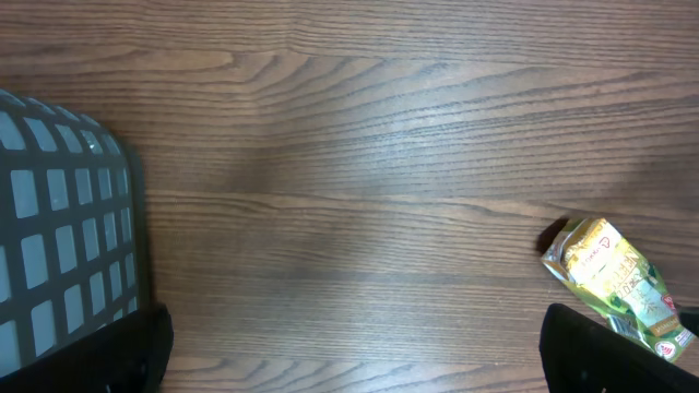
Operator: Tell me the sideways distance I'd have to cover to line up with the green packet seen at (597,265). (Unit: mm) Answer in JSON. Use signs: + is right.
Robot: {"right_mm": 196}
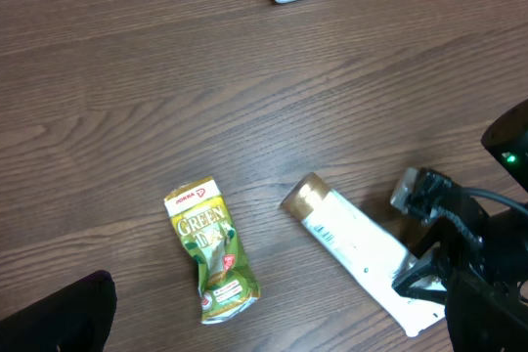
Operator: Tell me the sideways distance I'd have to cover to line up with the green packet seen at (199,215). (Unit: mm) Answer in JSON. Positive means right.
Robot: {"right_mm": -72}
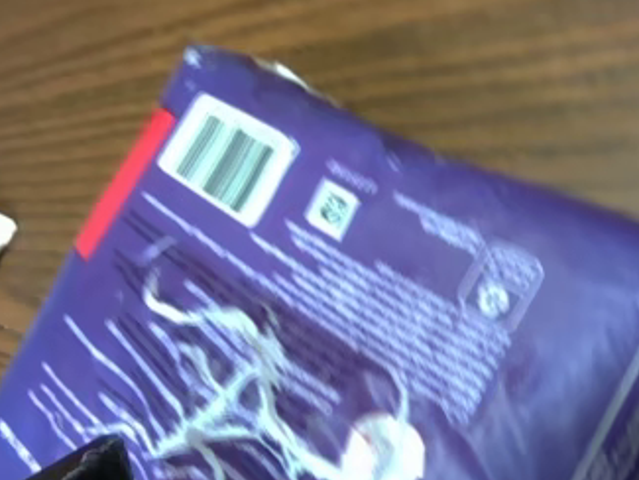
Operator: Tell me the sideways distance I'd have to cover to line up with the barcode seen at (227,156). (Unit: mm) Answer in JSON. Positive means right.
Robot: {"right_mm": -35}
